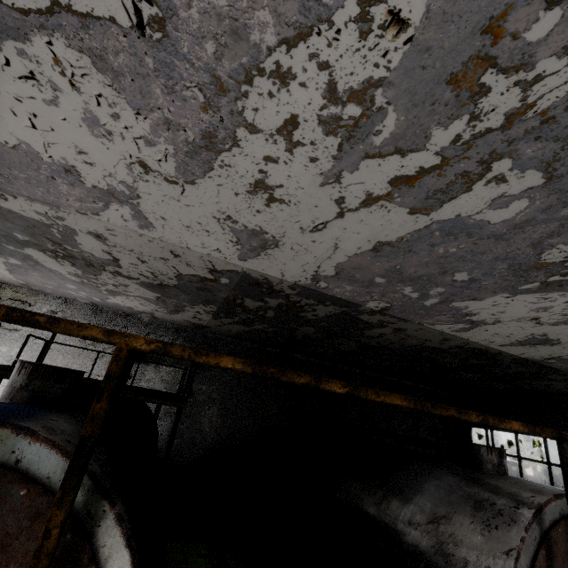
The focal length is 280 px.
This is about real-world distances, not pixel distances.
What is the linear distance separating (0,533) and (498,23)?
5122 millimetres

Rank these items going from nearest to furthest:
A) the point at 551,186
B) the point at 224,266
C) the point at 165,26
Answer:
1. the point at 165,26
2. the point at 551,186
3. the point at 224,266

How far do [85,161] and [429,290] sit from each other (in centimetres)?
646

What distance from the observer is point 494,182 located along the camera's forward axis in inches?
126

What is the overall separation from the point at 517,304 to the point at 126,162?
7.54 metres

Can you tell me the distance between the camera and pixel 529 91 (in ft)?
7.68

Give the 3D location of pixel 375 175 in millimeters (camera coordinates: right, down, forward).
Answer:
(1100, -1302, 3400)

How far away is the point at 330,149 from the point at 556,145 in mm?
2136

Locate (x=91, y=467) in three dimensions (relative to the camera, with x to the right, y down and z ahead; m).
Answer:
(-1.66, 1.58, 2.46)

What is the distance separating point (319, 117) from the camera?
286 cm

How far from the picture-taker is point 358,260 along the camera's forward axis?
529 cm

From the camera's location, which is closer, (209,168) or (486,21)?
(486,21)

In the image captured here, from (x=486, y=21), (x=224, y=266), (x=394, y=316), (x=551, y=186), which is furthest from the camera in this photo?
(x=394, y=316)

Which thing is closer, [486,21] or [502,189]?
[486,21]

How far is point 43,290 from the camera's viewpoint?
12.0 m

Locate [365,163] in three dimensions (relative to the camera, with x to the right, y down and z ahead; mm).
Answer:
(936, -1386, 3273)

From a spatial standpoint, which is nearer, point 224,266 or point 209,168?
point 209,168

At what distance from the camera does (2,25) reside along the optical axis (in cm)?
257

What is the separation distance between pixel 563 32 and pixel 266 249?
14.3 ft

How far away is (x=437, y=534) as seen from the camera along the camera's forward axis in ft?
15.0

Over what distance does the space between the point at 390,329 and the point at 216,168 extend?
720 centimetres

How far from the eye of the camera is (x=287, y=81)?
8.50 feet

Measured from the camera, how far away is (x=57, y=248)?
7.32 meters
